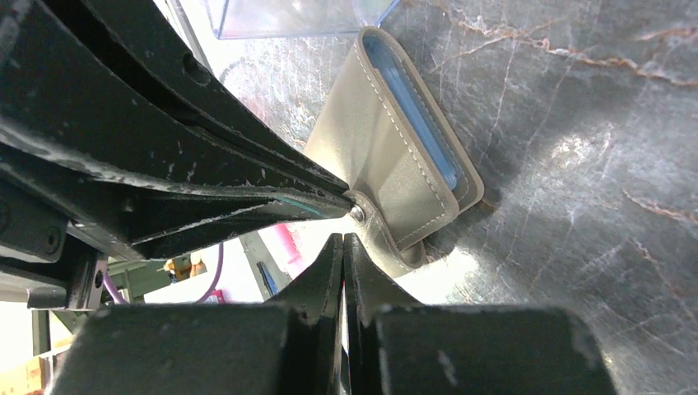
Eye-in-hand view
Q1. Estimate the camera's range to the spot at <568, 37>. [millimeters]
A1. approximately 84 millimeters

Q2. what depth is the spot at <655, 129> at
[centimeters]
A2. approximately 7.4 centimeters

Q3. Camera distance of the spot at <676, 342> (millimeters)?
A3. approximately 79 millimeters

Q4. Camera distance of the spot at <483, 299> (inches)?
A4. approximately 5.0 inches

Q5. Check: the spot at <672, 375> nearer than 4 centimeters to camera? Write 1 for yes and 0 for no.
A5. 0

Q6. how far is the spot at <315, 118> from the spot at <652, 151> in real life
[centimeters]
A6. approximately 16.1 centimeters

